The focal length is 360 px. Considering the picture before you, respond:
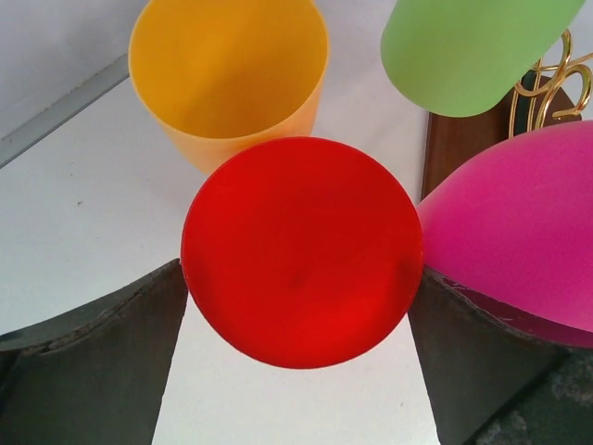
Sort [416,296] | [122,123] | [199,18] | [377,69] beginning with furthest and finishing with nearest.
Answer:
1. [377,69]
2. [122,123]
3. [199,18]
4. [416,296]

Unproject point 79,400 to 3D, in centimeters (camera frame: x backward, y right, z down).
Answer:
(-7.5, -4.7, 3.7)

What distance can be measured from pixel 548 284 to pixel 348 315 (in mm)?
57

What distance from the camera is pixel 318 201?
123 mm

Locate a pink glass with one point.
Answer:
[519, 232]

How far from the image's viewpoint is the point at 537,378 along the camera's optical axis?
0.066 metres

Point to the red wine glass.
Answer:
(300, 250)

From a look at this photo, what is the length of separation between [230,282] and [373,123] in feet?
0.823

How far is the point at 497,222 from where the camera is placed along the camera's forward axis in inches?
3.90

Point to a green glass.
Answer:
(473,47)

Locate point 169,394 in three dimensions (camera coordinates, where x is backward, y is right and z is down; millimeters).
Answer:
(-259, -94, 124)

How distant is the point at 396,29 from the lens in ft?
0.616

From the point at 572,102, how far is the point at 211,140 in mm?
354

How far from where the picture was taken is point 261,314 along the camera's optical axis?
119 millimetres

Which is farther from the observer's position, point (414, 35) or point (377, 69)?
point (377, 69)

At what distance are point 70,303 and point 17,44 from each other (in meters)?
0.203

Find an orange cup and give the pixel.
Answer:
(227, 65)

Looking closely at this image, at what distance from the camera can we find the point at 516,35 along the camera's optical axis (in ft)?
0.492

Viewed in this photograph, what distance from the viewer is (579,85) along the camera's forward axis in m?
0.347

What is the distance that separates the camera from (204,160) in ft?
0.525

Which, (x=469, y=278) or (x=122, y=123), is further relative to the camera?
(x=122, y=123)
